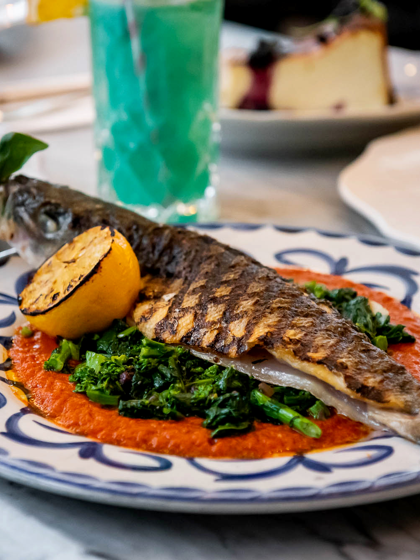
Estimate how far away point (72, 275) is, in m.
0.777
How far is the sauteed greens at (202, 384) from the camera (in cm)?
73.8
